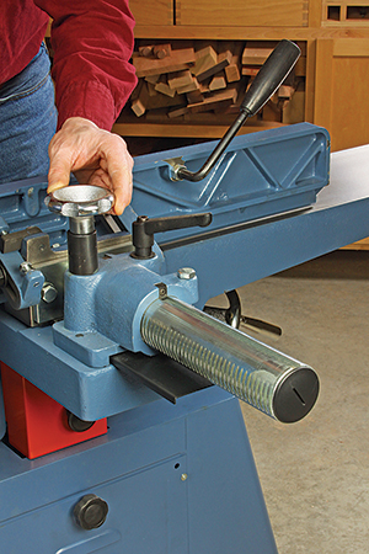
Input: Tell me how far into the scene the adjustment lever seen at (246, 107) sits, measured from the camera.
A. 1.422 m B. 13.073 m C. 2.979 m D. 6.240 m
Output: A.
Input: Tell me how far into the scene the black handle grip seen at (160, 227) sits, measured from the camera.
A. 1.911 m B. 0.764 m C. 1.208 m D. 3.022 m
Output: C.
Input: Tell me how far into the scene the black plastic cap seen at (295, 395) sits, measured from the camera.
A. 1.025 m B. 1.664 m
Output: A.
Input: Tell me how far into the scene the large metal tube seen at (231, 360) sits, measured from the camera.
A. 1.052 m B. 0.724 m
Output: A.
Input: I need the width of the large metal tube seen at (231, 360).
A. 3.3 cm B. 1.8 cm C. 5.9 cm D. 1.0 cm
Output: C.
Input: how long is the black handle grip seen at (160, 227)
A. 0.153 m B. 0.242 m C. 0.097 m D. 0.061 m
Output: C.
